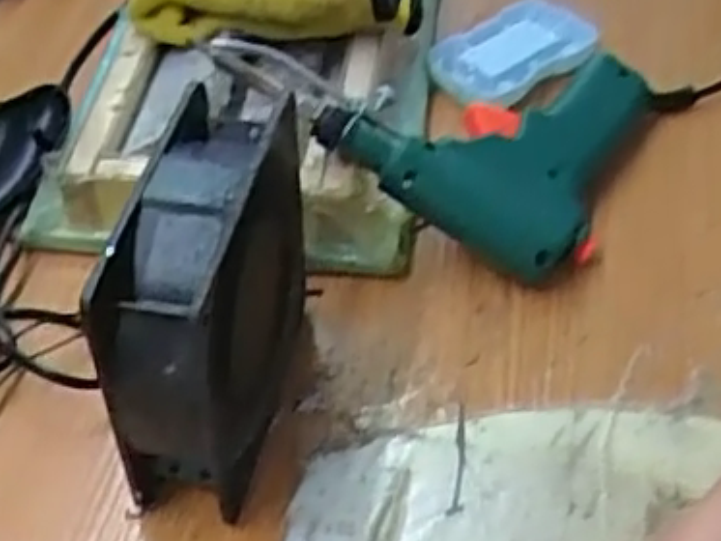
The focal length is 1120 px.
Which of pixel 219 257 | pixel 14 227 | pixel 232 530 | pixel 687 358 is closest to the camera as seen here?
pixel 219 257

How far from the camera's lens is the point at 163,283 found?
360mm

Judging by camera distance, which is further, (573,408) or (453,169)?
(453,169)

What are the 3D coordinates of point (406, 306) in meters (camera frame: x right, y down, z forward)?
(0.021, 0.016, 0.505)

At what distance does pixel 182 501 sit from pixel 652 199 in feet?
0.88

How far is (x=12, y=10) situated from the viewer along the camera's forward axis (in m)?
0.69

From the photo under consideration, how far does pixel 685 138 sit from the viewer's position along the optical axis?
0.58m

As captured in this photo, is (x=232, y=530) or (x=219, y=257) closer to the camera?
(x=219, y=257)

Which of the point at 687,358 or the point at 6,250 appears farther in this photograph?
the point at 6,250

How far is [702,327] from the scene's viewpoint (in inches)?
19.16

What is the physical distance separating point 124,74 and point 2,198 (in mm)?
86

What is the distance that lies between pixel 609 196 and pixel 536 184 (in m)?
0.05

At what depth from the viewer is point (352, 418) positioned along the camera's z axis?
454 millimetres

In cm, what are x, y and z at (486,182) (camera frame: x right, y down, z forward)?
(5.6, -3.9, 50.3)

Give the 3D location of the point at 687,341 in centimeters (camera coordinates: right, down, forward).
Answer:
(13.8, 3.0, 48.0)

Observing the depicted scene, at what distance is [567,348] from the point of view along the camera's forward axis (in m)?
0.48

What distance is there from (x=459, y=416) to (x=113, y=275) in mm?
164

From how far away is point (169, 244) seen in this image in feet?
1.20

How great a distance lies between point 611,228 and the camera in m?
0.53

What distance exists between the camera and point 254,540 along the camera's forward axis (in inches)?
16.29

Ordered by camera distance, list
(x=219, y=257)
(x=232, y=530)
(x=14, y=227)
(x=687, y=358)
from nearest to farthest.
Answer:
(x=219, y=257) < (x=232, y=530) < (x=687, y=358) < (x=14, y=227)

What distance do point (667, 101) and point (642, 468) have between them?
22.8 cm

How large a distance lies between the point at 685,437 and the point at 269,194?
190mm
